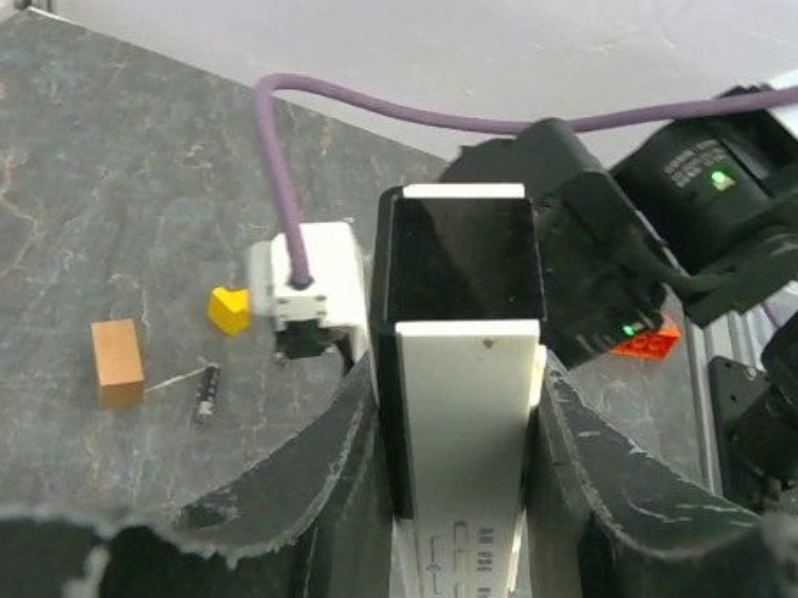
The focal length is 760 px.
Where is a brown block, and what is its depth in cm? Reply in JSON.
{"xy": [116, 344], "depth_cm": 46.4}
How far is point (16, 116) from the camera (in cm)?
62.1
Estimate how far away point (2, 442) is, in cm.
42.3
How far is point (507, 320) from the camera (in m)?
0.099
